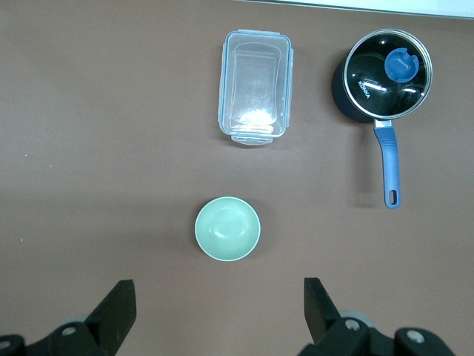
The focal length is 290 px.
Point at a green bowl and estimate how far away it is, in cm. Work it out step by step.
Pixel: (227, 222)
Edges: (204, 206), (250, 251)
Size in the image = √((250 − 204)² + (251 − 206)²) = 64 px
Physical size ≈ 13.6 cm
Depth = focal length × physical size ÷ size in the image = 290 × 13.6 ÷ 64 = 61.6 cm
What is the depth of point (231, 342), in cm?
64.5
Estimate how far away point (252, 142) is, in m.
0.60
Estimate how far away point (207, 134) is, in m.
0.63
